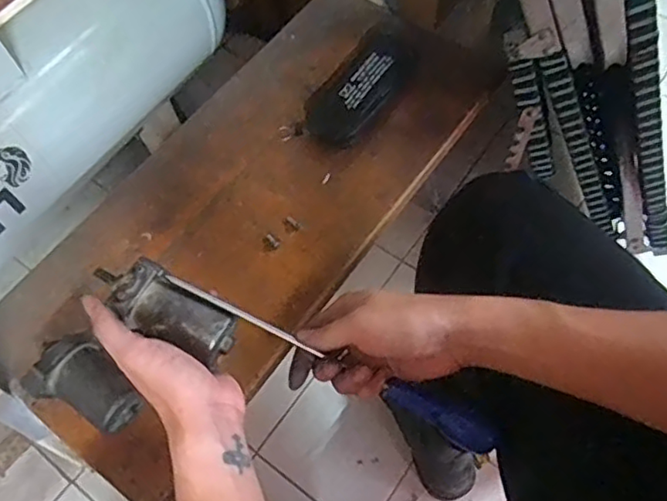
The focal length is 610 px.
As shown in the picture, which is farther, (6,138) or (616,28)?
(6,138)

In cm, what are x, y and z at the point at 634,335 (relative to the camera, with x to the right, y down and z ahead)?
(19.1, 5.4, 39.1)

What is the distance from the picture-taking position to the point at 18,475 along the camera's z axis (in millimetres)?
922

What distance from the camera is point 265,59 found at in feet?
2.468

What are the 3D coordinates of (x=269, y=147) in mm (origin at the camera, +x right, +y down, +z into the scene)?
(-71, -116, 690)

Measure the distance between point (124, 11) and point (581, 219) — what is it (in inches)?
24.66

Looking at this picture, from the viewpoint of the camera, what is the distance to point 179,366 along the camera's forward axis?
0.418 m

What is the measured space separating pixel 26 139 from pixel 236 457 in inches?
21.46

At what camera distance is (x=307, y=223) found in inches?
25.58

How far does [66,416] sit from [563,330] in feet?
1.430

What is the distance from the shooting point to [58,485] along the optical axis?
36.04 inches

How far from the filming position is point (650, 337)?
1.269ft

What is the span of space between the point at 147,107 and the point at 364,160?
1.304 feet

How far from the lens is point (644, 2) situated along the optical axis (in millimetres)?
550

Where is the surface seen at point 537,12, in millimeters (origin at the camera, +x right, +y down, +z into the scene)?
(192, -224, 579)

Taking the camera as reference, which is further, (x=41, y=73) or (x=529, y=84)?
(x=41, y=73)

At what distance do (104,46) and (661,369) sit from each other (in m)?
0.737

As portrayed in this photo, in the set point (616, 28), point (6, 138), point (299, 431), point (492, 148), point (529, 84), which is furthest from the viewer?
point (492, 148)

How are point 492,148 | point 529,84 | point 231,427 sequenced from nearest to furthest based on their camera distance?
point 231,427 < point 529,84 < point 492,148

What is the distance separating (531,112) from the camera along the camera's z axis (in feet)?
2.312

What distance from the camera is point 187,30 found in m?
0.889

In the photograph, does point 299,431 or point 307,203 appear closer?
point 307,203

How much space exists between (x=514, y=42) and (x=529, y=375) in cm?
35.4
